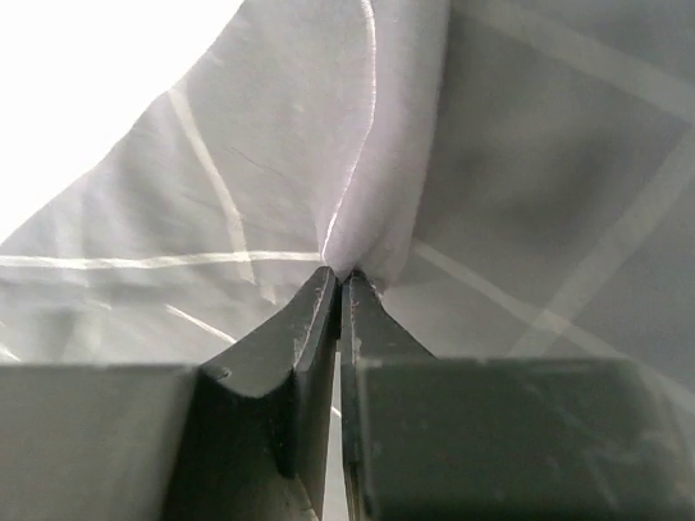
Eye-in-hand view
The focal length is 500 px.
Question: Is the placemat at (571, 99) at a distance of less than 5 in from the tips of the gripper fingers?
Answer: yes

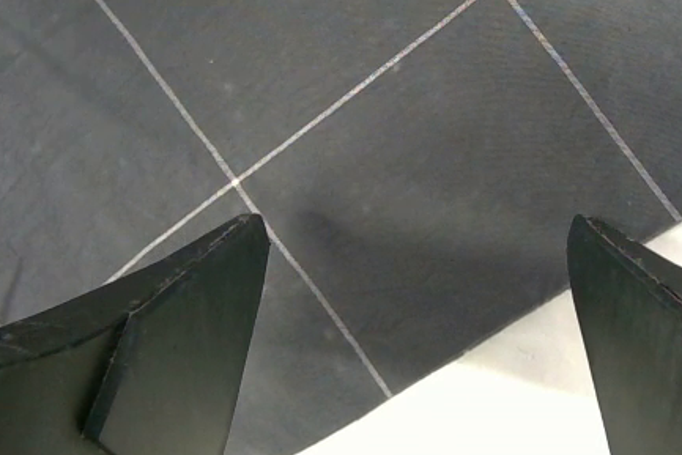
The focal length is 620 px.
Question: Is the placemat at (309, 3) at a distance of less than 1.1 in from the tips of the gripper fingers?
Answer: no

